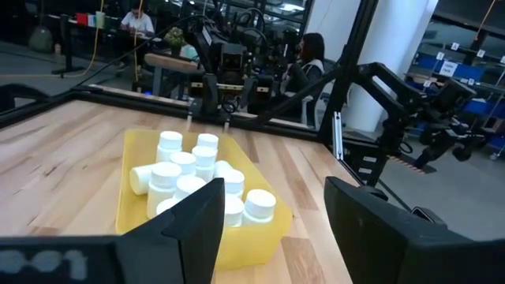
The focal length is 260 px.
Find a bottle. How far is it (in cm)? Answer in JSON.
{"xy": [260, 200], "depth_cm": 30.2}
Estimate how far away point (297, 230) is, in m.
0.382
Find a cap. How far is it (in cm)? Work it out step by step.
Location: (167, 170)
Endpoints: (152, 173), (178, 176)
Size in the image = sqrt((178 - 152)^2 + (176 - 173)^2) = 26 px
Actual size ≈ 3.2 cm
Depth = focal length * actual size / size in the image = 260 * 3.2 / 26 = 32.0 cm
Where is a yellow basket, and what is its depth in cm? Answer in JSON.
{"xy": [249, 243], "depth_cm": 27.7}
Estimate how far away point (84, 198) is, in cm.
34.4
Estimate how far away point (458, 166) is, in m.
3.726
